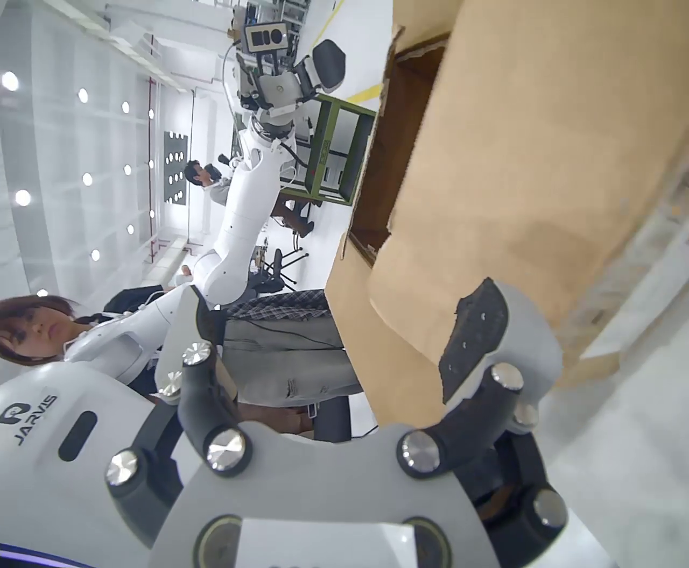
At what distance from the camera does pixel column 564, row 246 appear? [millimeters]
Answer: That's 114 mm.
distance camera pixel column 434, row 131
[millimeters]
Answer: The camera is 156 mm from pixel column 434, row 131.
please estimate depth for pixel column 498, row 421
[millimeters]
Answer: Maybe 63 mm.
